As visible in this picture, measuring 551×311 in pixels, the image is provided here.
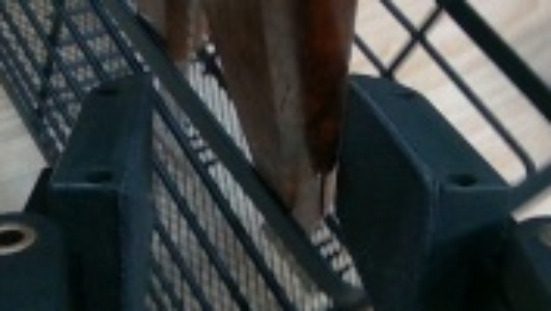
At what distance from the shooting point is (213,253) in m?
0.240

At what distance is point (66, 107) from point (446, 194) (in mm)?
199

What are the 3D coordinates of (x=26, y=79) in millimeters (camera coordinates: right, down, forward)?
(-97, -29, 251)

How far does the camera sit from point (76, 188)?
0.239ft

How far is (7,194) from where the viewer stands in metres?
0.238

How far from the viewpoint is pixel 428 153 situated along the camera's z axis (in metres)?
0.083

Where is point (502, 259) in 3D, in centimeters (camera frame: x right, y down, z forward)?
(2.4, 1.1, 7.7)

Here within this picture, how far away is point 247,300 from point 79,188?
0.597 ft

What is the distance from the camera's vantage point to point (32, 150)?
0.818ft

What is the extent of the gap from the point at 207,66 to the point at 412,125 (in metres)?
0.214

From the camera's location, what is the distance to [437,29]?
0.378 metres

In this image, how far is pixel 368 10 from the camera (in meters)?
0.367

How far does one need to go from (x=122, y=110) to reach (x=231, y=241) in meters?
0.170

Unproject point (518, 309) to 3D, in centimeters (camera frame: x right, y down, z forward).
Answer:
(2.4, 1.5, 7.2)

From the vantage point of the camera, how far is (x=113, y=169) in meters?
0.077

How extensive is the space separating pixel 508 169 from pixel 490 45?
0.613 feet

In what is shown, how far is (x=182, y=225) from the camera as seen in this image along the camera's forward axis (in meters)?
0.255
